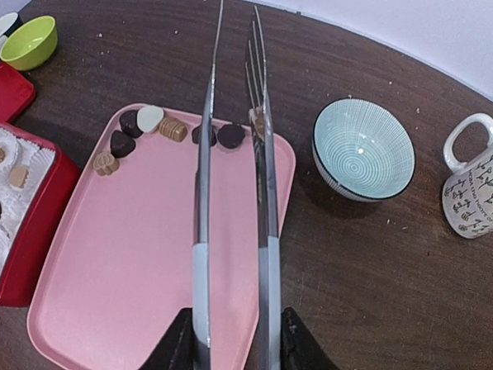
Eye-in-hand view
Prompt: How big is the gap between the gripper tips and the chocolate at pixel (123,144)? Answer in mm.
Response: 247 mm

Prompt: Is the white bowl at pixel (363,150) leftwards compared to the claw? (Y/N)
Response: N

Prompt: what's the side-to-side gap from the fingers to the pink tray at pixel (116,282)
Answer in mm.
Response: 116 mm to the left

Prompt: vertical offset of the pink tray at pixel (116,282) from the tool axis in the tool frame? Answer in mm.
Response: 112 mm down

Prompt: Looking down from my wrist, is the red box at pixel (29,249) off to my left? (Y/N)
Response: Y

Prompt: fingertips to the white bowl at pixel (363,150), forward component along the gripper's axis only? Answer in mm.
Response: 214 mm

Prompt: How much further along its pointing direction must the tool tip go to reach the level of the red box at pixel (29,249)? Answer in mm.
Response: 107 mm

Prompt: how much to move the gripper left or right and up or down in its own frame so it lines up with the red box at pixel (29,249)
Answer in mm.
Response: 205 mm to the left, then 75 mm down

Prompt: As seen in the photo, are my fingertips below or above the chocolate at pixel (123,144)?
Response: below

